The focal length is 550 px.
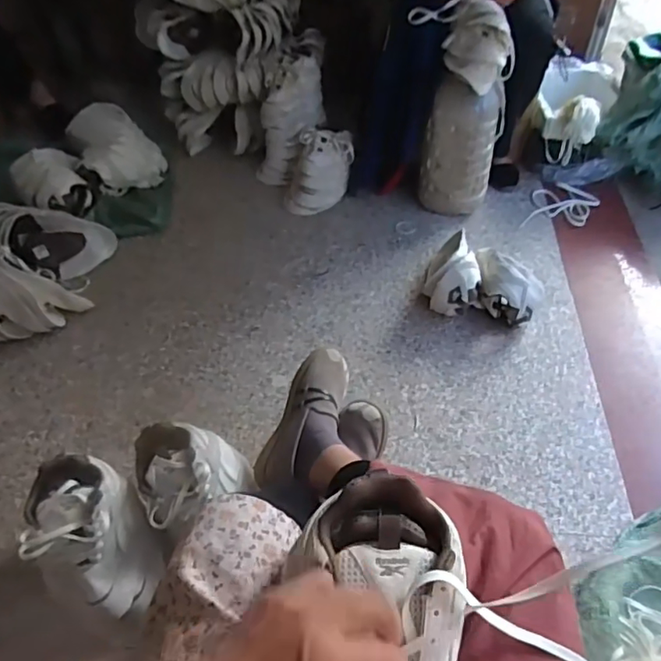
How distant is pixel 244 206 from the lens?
159.5 cm

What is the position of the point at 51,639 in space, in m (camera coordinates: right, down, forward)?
(-0.421, 0.468, 0.822)

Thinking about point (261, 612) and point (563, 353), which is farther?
point (563, 353)

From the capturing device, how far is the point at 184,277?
1318 millimetres

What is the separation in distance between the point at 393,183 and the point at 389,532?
131.5 centimetres

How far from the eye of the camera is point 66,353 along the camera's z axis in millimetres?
1163

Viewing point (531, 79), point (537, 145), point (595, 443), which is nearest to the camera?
point (595, 443)

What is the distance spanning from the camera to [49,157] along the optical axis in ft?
4.93

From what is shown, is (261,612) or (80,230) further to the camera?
(80,230)

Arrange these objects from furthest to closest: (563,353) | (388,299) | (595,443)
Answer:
(388,299) → (563,353) → (595,443)

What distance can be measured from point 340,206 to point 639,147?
0.87 metres

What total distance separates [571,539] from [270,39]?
1518 mm

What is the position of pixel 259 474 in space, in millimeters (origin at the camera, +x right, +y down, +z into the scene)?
(-106, 215, 811)

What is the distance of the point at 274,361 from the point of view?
44.77 inches

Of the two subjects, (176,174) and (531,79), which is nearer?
(531,79)

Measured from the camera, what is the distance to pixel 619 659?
67.3 cm

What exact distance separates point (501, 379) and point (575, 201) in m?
0.72

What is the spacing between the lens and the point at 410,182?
5.019ft

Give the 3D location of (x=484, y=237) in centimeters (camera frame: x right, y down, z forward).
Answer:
(40.0, -24.0, 142.5)

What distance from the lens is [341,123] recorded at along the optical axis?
6.237ft

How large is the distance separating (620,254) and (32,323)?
1.39 meters

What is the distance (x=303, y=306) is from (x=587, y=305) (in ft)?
2.25

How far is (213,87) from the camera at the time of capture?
1.69 m
